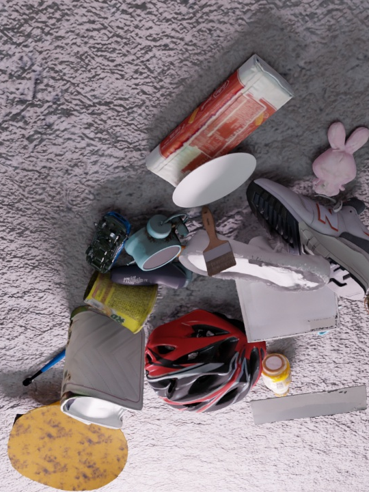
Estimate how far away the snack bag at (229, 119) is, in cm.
87.4
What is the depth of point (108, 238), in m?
0.995
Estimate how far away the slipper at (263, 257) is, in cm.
96.1
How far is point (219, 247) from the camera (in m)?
0.950
